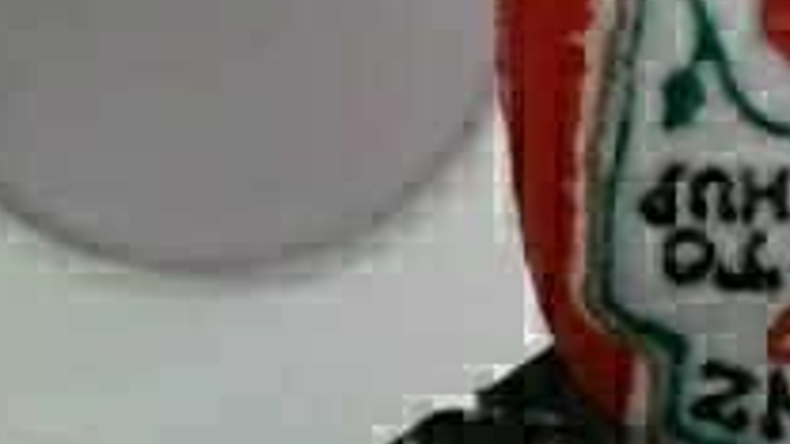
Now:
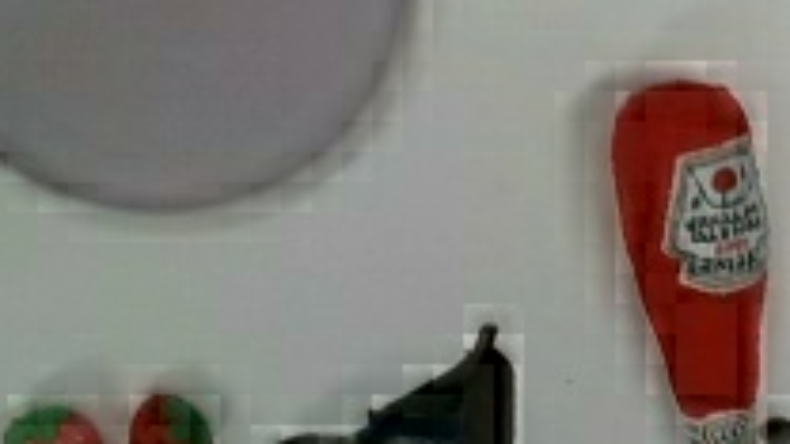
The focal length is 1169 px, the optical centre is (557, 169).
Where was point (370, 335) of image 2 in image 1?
[228, 97]
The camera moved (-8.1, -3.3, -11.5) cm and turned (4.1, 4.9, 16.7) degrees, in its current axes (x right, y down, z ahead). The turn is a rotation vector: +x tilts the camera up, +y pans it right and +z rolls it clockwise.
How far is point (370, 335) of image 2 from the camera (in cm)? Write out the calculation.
In image 1: (228, 97)
Lens distortion: small
Without the rotation = (228, 97) rotated by (-4.1, -4.9, -16.7) degrees = (123, 294)
Shift in x = 123 − 370 = -247 px
Pixels from centre = 123 − 557 = -434 px
Depth = (focal length × move right − pixels from centre × move ahead) ÷ shift = (1169 × (-8.1) − (-434) × (-11.5)) ÷ (-247) = (-9468.9 − 4991) ÷ (-247) = -14459.9 ÷ (-247) = 58.5 cm
